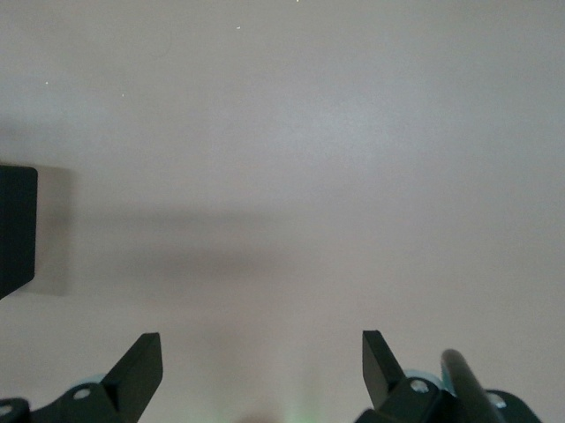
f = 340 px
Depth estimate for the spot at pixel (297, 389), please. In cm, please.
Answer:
69.1 cm
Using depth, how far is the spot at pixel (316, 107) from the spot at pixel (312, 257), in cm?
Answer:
27.6 cm
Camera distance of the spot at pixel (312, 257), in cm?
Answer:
65.0 cm
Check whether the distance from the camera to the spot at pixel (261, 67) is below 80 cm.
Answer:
Yes
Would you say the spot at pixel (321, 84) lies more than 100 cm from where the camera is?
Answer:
No
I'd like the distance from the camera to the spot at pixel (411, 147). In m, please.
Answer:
0.620 m
